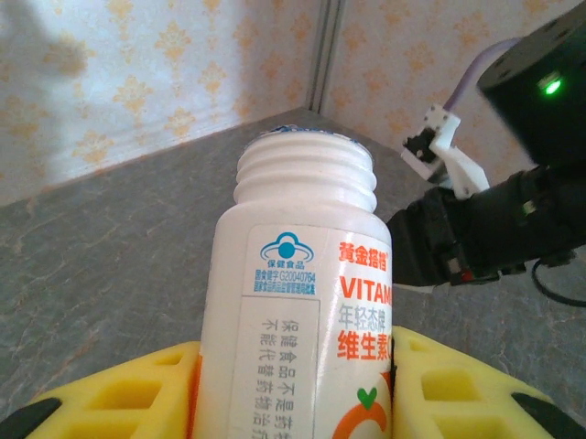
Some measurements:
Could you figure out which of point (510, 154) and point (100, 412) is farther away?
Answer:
point (510, 154)
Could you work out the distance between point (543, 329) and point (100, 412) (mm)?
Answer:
478
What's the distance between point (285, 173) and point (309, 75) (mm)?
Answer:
773
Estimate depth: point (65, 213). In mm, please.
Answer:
449
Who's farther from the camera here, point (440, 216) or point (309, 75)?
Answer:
point (309, 75)
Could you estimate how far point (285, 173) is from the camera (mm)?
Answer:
75
